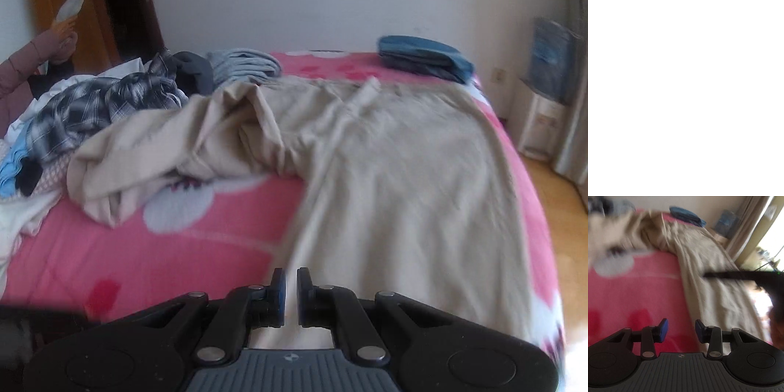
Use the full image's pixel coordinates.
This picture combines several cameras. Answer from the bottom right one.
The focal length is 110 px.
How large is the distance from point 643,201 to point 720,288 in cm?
149.1

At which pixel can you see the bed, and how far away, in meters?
(621, 294), 0.182 meters

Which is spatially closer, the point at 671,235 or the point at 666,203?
the point at 671,235

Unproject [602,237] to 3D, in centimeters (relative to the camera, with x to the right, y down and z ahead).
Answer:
(-16.8, -11.7, 16.2)

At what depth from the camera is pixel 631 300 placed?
18.5 centimetres

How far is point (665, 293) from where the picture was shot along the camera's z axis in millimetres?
223

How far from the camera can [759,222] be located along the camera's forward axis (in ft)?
3.937

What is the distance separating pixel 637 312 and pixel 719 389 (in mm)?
173

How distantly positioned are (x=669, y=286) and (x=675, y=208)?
2.291ft

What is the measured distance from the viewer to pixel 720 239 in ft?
4.616

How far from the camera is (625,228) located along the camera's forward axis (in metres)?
0.211

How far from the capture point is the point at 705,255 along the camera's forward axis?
365 mm

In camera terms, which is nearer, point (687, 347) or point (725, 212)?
point (687, 347)

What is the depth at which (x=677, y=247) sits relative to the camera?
309mm

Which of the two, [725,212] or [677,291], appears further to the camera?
[725,212]

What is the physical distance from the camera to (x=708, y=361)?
0.056m

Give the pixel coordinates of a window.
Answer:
(778,245)

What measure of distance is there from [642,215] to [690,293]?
24.3 centimetres

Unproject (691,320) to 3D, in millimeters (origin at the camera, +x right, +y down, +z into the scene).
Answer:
(11, 49, 207)
